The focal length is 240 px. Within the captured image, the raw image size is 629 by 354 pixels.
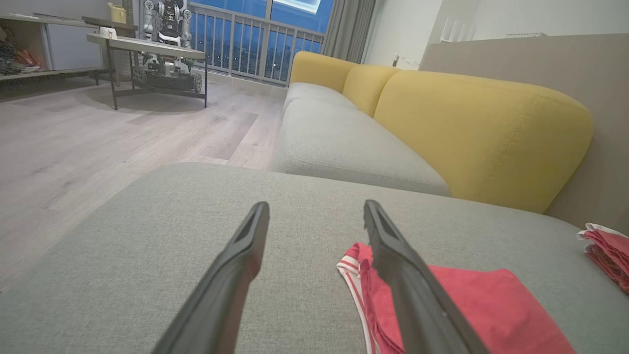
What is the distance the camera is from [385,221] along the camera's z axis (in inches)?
3.59

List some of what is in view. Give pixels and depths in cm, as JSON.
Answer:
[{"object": "garment", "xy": [481, 310], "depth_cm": 21.6}]

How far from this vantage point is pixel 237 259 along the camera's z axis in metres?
0.07

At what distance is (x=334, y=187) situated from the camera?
479 millimetres

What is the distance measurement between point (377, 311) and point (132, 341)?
20.1cm

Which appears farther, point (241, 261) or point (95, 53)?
point (95, 53)

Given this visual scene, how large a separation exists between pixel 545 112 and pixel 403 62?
1.71m

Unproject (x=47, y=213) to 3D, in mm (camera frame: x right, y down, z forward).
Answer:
(-852, 82, 724)

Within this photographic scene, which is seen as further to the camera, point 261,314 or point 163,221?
point 163,221

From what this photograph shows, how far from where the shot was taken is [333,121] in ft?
3.43

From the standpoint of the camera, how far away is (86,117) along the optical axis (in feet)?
4.71

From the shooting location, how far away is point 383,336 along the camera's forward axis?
0.679ft

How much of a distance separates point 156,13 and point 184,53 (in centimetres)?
94.4

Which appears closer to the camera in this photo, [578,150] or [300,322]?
[300,322]

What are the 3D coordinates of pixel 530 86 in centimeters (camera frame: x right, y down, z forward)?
(64.2, -29.9, 68.5)

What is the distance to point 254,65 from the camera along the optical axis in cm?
362.7

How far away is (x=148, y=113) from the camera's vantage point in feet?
5.66

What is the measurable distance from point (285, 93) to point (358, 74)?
5.350 feet
